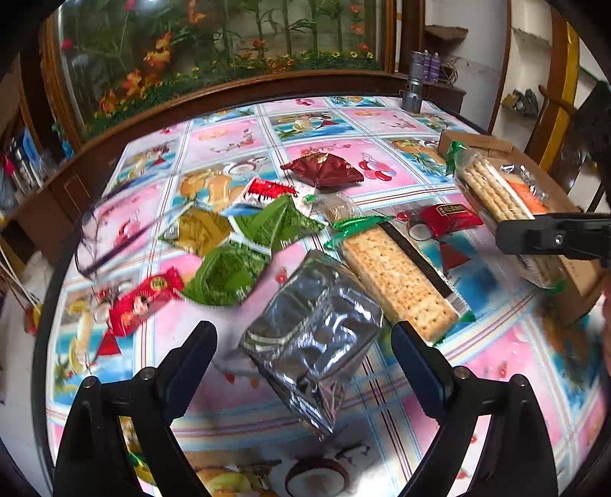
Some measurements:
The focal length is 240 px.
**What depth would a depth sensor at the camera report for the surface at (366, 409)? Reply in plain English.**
The depth is 10.8 cm.

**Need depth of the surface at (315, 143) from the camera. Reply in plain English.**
29.5 cm, roughly.

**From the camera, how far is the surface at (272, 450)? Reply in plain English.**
Roughly 9.5 cm from the viewpoint.

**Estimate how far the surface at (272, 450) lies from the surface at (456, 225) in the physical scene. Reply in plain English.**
About 22.0 cm apart.

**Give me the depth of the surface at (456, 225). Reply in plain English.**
The surface at (456, 225) sits about 17.8 cm away.

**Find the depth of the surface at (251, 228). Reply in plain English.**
I'd say 16.7 cm.

